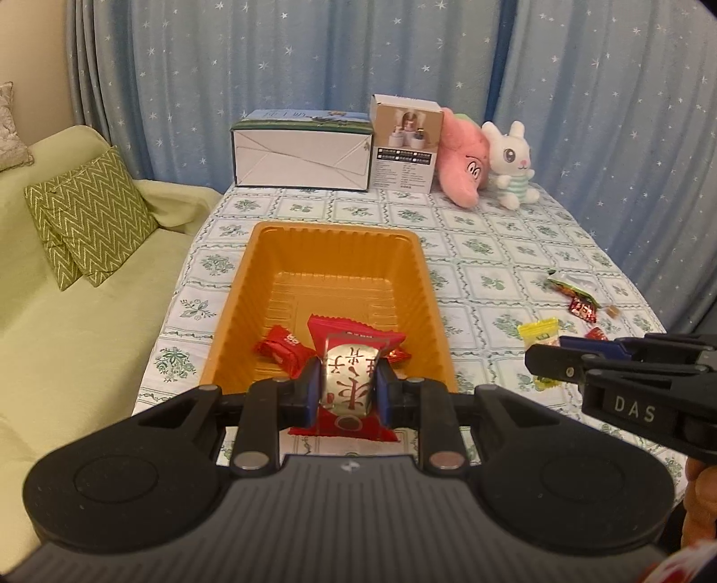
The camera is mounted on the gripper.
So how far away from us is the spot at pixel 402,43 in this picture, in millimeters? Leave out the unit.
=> 721
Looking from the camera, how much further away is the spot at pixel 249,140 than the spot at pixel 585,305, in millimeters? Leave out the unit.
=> 155
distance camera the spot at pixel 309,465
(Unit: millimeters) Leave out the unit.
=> 59
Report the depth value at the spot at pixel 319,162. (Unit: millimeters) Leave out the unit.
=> 617
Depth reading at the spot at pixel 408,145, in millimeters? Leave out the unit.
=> 615
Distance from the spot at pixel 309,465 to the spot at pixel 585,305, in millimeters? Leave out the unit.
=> 526
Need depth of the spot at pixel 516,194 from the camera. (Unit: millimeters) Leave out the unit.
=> 642
